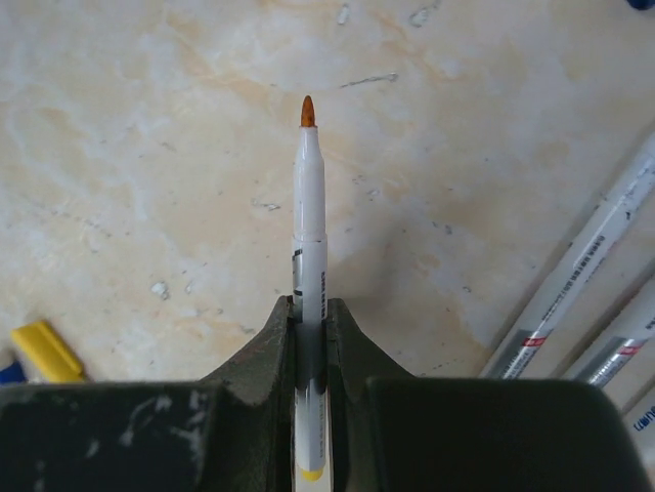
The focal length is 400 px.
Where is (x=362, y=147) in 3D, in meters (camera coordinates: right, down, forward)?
(0.012, -0.035, 0.137)

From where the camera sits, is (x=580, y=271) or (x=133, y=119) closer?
(x=580, y=271)

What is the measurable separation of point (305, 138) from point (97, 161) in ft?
0.324

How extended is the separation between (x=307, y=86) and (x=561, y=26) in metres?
0.078

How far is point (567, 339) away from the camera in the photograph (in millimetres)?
135

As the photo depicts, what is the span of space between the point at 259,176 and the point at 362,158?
3.9 centimetres

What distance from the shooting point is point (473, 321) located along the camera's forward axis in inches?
5.61

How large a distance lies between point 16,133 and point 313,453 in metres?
0.181

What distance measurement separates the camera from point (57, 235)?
18.1cm

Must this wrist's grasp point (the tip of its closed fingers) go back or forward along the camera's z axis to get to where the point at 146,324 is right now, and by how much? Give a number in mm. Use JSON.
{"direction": "forward", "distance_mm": 32}

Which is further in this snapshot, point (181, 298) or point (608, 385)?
point (181, 298)

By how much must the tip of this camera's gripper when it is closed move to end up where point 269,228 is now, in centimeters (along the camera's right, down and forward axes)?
(-1.8, -2.8, 0.5)

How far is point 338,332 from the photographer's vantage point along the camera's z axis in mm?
106

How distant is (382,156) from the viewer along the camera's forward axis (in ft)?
0.446

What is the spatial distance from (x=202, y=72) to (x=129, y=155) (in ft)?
0.153

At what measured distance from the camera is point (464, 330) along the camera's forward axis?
144 mm

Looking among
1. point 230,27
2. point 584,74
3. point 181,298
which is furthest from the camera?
point 181,298

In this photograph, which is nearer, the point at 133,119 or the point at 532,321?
the point at 532,321

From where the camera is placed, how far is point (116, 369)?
19.4 centimetres

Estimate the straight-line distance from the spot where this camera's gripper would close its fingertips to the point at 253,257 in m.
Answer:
0.032

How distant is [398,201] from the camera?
0.138 m

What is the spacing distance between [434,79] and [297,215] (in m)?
0.061

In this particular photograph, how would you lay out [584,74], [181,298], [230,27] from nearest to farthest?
[584,74] < [230,27] < [181,298]

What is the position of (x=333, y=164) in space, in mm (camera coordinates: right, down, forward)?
(2, -30, 141)

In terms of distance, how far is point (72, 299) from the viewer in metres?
0.189

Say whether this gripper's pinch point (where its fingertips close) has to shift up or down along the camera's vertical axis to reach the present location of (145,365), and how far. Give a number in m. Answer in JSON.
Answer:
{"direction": "down", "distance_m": 0.035}

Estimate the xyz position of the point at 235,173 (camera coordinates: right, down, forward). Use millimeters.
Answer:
(-35, -28, 151)
